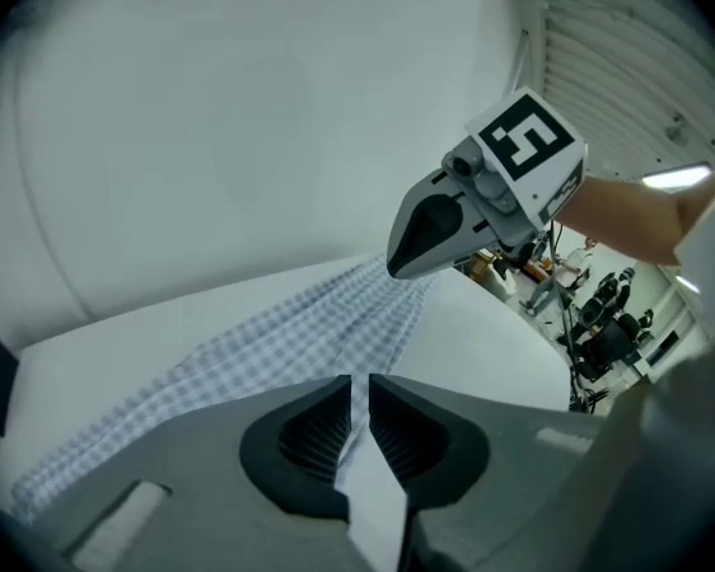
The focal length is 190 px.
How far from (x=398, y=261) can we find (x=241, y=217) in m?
0.339

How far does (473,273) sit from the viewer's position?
2299 millimetres

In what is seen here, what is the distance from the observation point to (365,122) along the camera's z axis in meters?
0.403

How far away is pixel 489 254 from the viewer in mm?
1992

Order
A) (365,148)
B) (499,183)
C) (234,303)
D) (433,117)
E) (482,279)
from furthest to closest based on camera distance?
(482,279) → (433,117) → (365,148) → (234,303) → (499,183)

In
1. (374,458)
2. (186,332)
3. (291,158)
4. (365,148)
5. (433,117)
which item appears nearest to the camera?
(374,458)

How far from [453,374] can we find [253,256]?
18.64 inches

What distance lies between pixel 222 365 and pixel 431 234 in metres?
0.293

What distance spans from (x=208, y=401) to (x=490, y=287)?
308.1 cm

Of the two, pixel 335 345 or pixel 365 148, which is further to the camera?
pixel 365 148

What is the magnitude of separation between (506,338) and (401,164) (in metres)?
0.633

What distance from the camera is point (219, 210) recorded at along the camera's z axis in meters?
0.305

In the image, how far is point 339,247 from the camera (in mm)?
646

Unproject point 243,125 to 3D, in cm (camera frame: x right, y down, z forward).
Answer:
(-19.5, -27.1, 24.0)

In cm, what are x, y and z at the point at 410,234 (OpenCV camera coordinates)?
(5.4, -5.3, 18.8)

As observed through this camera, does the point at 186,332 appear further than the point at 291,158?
No

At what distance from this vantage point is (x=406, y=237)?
0.187m

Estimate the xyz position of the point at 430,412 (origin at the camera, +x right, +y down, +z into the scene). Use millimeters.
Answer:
(27, 48, 62)

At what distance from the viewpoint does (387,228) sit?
797 mm

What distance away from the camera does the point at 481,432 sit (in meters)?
0.046

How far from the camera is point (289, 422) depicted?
62 millimetres

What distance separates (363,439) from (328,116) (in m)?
0.564

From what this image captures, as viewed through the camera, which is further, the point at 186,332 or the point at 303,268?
the point at 303,268
